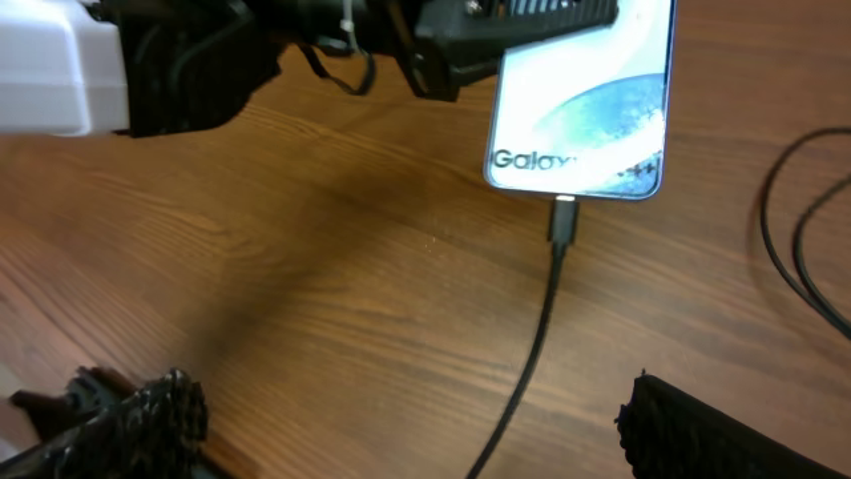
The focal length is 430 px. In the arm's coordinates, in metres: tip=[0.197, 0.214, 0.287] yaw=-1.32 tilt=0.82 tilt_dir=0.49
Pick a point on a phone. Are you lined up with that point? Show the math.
Phone: pixel (580, 108)
Going straight down, the gripper lands at: (509, 401)
Error right in the picture ≈ 0.053 m
Error up in the picture ≈ 0.119 m
Picture right, in the arm's axes = (cos(yaw), sin(yaw)) = (cos(-1.32), sin(-1.32)) = (0.248, -0.969)
Picture up, in the arm's axes = (-sin(yaw), cos(yaw)) = (0.969, 0.248)
Move = error right · picture right + error up · picture up = 0.053 · (0.248, -0.969) + 0.119 · (0.969, 0.248) = (0.128, -0.022) m
New position = tip + move = (0.197, 0.214) + (0.128, -0.022) = (0.325, 0.192) m
Distance to move = √(0.128² + (-0.022)²) = 0.130 m
Lined up (within 0.02 m)? 0.130 ≥ 0.02, so no
